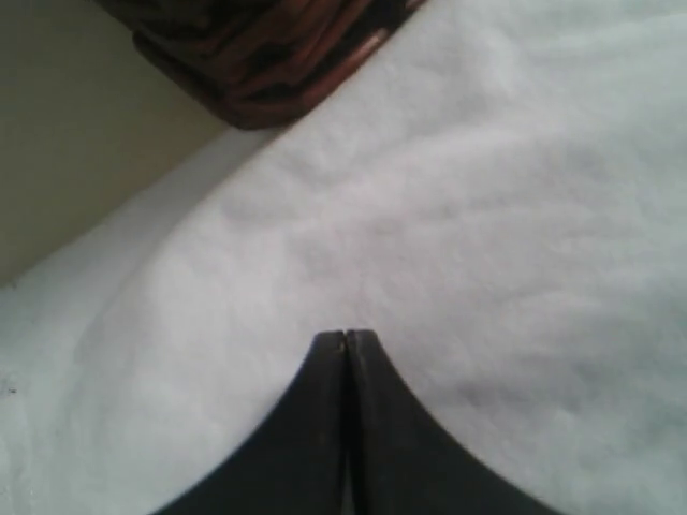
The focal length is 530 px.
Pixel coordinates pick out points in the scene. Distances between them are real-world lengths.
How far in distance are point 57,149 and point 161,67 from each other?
4.0cm

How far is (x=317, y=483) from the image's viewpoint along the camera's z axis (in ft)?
0.211

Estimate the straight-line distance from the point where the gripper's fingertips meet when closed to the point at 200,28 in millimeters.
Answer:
94

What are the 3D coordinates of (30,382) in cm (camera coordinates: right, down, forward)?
(-8.0, 3.8, 13.7)

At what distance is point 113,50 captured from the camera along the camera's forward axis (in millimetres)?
165

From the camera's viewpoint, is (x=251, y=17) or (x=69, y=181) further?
(x=69, y=181)

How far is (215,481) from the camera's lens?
0.065 meters

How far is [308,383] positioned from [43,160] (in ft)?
0.383

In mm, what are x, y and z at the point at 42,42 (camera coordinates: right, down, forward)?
(-97, -62, 173)

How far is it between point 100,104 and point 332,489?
139 mm

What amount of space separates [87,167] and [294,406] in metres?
0.107

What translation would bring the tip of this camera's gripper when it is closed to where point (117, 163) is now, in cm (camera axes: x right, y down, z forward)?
(-6.6, -5.2, 3.4)

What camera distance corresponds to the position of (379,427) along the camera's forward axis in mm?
79

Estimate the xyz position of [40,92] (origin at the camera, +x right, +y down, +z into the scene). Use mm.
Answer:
(-95, -44, 168)

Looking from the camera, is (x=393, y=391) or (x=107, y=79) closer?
(x=393, y=391)

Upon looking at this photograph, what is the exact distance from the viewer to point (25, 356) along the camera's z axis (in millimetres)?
140

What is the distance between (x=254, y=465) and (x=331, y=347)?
4.0 centimetres

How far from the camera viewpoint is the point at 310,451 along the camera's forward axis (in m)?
0.073

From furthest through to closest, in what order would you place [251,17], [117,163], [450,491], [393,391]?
[117,163]
[251,17]
[393,391]
[450,491]

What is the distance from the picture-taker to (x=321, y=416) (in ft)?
0.270

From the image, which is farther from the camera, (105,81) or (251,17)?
(105,81)

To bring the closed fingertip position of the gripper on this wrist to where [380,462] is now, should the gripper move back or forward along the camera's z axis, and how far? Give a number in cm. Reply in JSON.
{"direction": "back", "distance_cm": 5.0}

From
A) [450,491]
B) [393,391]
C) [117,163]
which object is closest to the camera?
[450,491]

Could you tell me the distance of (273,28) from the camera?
0.135m

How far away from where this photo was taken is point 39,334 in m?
0.143
